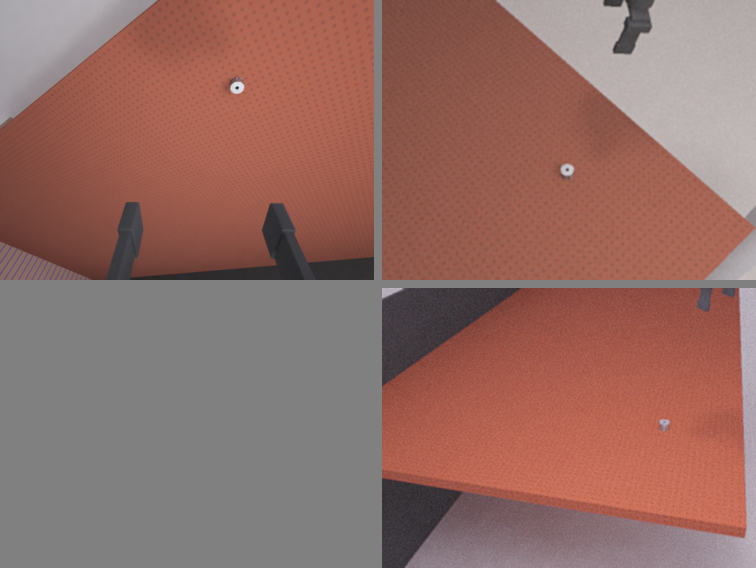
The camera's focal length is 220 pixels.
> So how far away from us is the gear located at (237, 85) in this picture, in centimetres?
38.7
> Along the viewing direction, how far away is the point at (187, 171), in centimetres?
59.5
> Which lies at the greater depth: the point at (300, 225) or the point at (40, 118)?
point at (300, 225)
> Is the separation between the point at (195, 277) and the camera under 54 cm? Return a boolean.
false
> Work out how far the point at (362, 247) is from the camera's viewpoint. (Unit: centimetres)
77.2
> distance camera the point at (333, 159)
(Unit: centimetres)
50.5
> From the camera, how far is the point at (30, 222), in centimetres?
96.6
